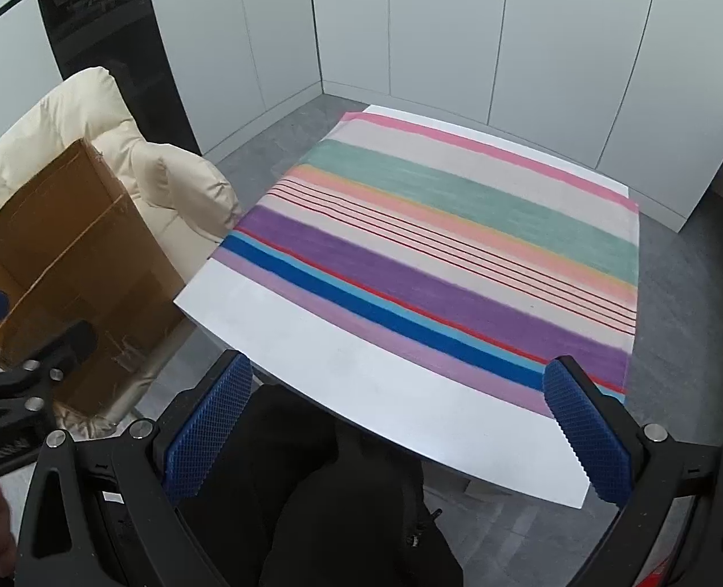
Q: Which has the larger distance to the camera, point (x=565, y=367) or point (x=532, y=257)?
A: point (x=532, y=257)
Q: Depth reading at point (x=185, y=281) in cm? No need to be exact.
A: 51
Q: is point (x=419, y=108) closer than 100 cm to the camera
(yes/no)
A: no
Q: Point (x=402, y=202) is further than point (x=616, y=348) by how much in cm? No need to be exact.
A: 15
